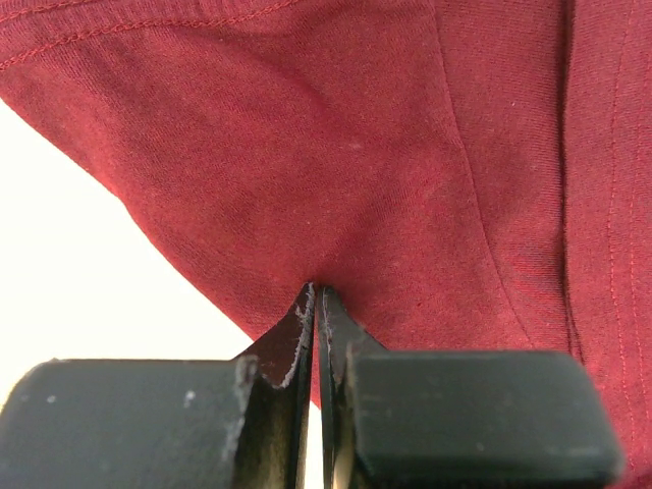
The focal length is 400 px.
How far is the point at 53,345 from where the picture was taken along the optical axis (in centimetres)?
17.4

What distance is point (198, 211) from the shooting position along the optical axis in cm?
12.8

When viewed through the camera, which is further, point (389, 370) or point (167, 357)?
point (167, 357)

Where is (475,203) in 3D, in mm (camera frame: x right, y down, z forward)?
(47, -14, 126)

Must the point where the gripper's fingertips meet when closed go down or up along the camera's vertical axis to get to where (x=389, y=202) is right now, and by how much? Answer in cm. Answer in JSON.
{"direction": "up", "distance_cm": 3.2}

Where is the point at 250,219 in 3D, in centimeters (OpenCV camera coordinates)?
(-2.5, -0.9, 13.0)

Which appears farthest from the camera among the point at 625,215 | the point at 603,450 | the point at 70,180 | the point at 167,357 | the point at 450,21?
the point at 167,357

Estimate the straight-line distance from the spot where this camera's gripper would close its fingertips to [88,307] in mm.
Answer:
97

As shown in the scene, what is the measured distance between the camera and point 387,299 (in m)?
0.14

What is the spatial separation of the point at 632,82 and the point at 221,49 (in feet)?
0.36

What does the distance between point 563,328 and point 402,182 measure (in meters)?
0.08

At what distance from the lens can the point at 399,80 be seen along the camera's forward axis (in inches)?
4.27

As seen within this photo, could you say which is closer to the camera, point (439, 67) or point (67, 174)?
point (439, 67)

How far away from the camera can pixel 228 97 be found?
0.11 m

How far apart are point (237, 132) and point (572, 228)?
0.11 metres

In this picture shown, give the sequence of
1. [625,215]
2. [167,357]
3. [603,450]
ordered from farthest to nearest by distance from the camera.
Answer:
[167,357], [625,215], [603,450]

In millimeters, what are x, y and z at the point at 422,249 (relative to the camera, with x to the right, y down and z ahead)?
(32, 1, 134)

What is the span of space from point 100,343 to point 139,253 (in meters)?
0.05

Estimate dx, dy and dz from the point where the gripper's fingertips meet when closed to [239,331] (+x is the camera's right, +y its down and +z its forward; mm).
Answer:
(-32, 16, 12)

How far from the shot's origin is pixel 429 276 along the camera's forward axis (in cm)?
13.9

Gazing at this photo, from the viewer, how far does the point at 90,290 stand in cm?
16.1

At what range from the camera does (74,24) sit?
100 millimetres

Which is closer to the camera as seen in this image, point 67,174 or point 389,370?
point 389,370

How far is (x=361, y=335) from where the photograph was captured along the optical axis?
9.7 centimetres

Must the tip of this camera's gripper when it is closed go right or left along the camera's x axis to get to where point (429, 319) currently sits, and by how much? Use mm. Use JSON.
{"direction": "right", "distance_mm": 41}

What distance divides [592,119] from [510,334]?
0.08m
